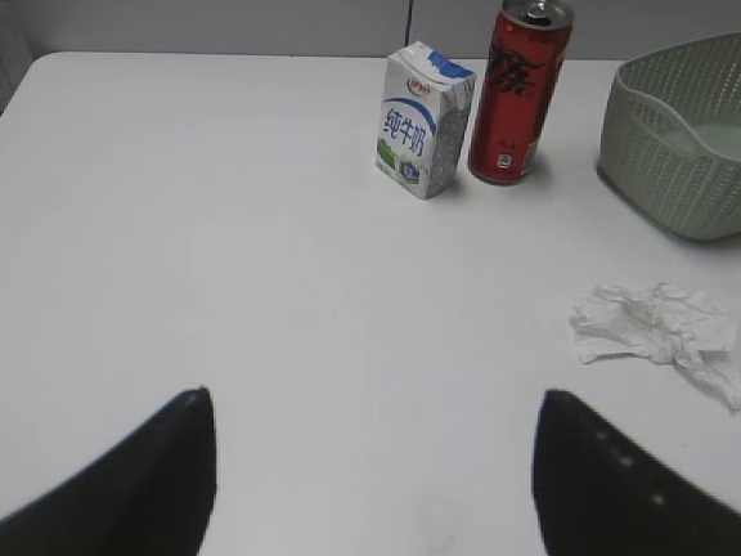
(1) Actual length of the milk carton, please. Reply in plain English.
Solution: At its longest, the milk carton measures roughly 11 centimeters.
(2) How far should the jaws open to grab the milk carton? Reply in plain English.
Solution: Width-wise, the milk carton comes in at 7 centimeters.
